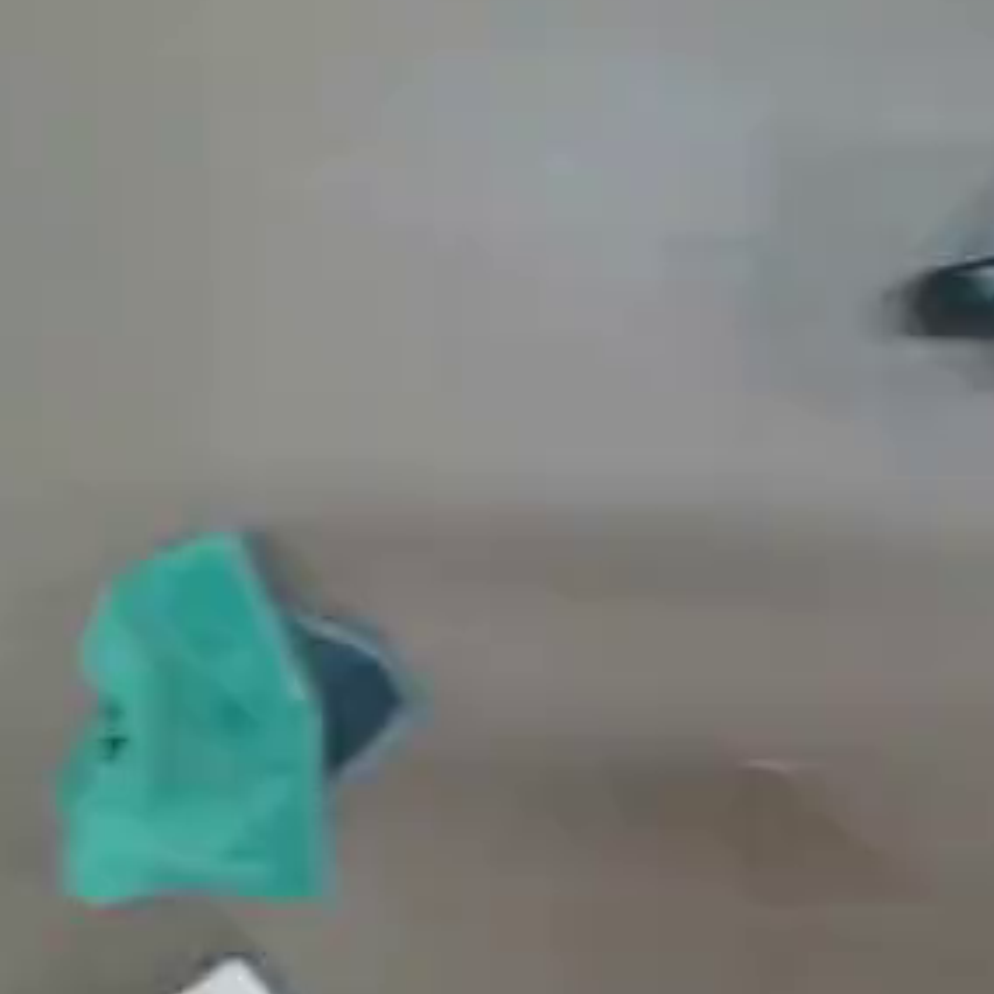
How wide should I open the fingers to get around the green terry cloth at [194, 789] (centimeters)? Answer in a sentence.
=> To fit around the green terry cloth at [194, 789], the fingers should spread 8.8 cm.
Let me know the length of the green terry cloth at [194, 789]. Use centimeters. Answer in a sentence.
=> Physically, the green terry cloth at [194, 789] is about 13.6 cm in length.
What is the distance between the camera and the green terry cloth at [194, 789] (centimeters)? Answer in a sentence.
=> The camera is separated from the green terry cloth at [194, 789] by 51.4 cm.
